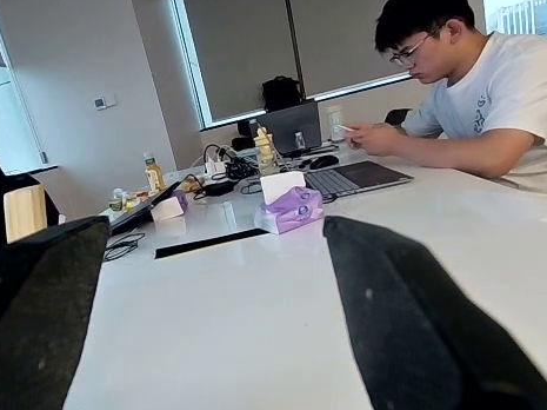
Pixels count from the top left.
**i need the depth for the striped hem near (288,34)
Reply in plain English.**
I can't tell, because I don't see any striped hem.

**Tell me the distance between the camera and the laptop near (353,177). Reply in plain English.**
It's about 101.5 centimetres away.

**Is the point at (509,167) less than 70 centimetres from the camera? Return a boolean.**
false

